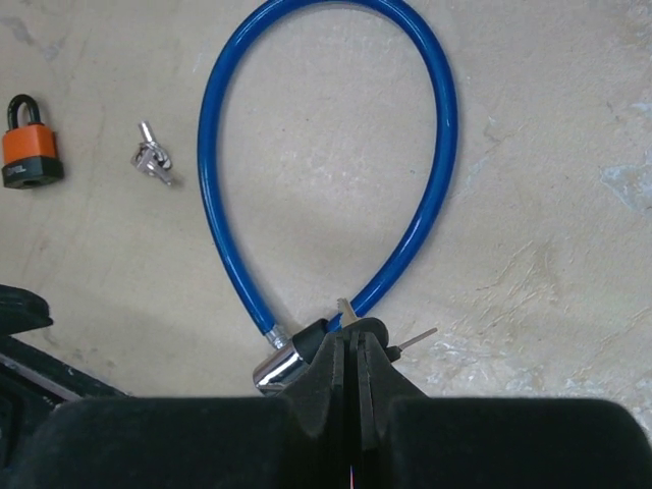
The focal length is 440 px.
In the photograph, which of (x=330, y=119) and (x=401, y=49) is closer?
(x=401, y=49)

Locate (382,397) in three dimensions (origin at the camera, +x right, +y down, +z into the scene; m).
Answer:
(0.011, 0.031, 0.087)

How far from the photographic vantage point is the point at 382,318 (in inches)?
10.85

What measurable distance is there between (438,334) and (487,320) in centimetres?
3.0

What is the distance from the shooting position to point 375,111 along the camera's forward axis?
0.881ft

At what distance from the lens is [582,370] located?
233 mm

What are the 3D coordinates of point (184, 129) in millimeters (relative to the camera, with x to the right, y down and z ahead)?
(-100, -82, 323)

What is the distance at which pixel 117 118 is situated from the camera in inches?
13.60

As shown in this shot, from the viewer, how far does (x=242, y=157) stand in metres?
0.31

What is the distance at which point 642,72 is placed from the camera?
0.21m

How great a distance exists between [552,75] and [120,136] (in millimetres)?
300

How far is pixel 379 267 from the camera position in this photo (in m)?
0.27

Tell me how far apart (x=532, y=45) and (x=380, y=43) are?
86 mm

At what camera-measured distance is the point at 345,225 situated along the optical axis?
28.1 centimetres

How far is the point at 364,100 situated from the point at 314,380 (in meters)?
0.21

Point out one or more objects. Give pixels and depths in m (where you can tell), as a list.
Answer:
- blue cable lock (445, 154)
- orange padlock (29, 153): 0.355 m

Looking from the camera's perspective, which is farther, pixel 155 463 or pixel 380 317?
pixel 380 317

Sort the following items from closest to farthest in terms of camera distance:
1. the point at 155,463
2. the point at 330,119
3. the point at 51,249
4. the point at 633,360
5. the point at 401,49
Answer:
1. the point at 155,463
2. the point at 633,360
3. the point at 401,49
4. the point at 330,119
5. the point at 51,249
